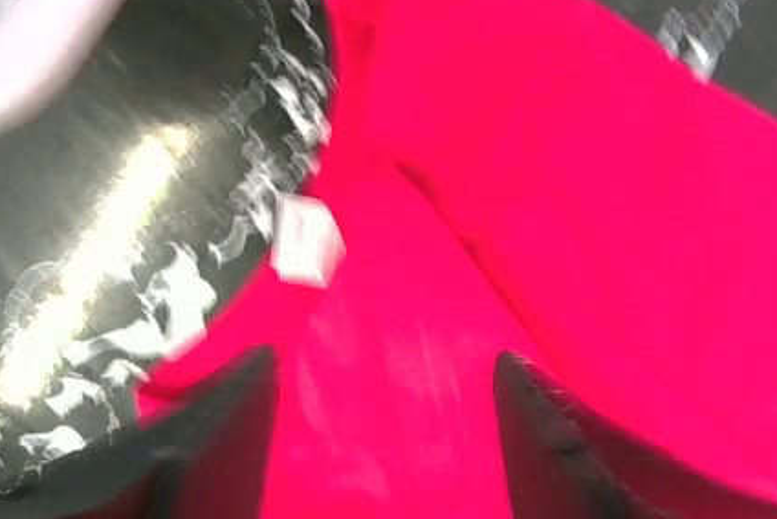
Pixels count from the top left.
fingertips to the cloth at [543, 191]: 0.117 m
